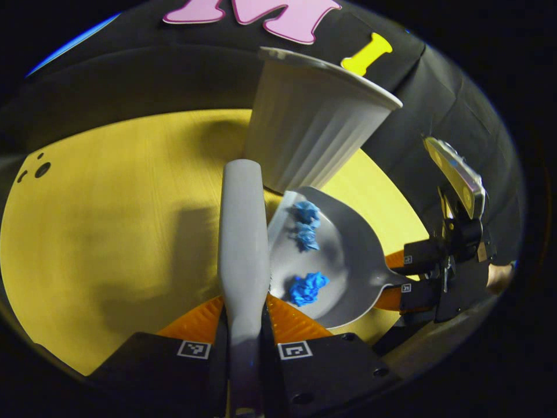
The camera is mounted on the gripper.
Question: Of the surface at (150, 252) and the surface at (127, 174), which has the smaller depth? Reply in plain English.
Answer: I'd say the surface at (150, 252).

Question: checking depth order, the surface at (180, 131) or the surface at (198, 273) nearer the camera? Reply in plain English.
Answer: The surface at (198, 273).

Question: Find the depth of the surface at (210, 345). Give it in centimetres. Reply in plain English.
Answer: It's about 6.0 centimeters away.

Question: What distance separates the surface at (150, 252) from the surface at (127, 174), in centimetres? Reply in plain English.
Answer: 18.4 centimeters or so.

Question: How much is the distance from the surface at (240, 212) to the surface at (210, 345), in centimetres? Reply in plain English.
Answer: Just about 9.4 centimeters.

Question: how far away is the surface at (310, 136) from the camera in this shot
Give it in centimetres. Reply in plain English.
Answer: Around 23.4 centimeters.

